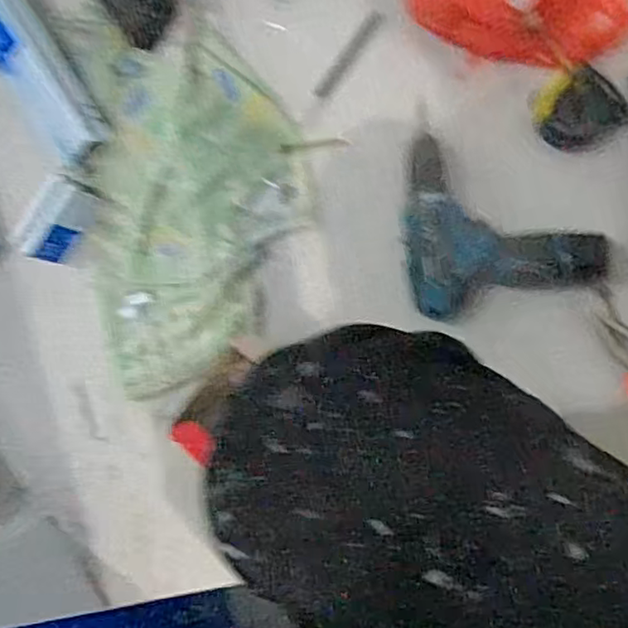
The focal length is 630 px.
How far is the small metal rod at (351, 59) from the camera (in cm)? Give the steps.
Edges: (379, 12), (318, 98)
Physical span ~ 11.7 cm
Span in the image = sqrt((379 - 318)**2 + (98 - 12)**2) = 105 px
Distance = focal length * physical span / span in the image = 630 * 11.7 / 105 = 70.2 cm
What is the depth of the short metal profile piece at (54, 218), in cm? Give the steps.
Edges: (79, 181), (32, 258)
Physical span ~ 10.2 cm
Span in the image = sqrt((79 - 32)**2 + (258 - 181)**2) = 90 px
Distance = focal length * physical span / span in the image = 630 * 10.2 / 90 = 71.4 cm
